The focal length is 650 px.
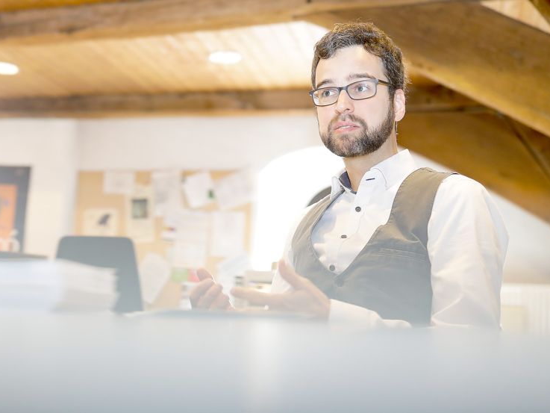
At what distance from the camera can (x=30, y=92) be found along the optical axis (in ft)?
15.0

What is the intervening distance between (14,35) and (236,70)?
132cm

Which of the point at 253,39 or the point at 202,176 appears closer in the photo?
the point at 253,39

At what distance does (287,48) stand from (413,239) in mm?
2784

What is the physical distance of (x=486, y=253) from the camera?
1007mm

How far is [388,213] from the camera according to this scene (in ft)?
3.60

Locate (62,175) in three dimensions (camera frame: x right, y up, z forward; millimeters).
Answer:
(-1601, 230, 4827)

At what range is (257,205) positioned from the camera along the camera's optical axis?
459cm

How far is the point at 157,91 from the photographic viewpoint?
4.53m

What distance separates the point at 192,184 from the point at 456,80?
2421 millimetres

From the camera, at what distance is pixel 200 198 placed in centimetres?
466

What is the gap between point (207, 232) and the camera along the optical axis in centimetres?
460

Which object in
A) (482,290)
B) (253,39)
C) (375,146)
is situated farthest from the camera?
(253,39)

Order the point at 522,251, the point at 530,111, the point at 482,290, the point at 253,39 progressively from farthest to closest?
the point at 522,251 > the point at 253,39 > the point at 530,111 > the point at 482,290

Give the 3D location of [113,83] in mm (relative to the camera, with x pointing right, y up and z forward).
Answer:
(-1095, 833, 4351)

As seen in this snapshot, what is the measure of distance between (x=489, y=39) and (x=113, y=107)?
9.06 ft

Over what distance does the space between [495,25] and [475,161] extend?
1.56 m

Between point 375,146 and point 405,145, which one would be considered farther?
point 405,145

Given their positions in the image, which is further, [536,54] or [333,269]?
[536,54]

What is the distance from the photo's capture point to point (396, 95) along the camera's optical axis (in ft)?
4.18

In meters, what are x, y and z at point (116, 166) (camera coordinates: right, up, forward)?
(-1.19, 0.30, 4.82)

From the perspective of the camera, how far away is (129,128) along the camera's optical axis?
4824 mm

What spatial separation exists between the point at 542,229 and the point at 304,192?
1533 millimetres
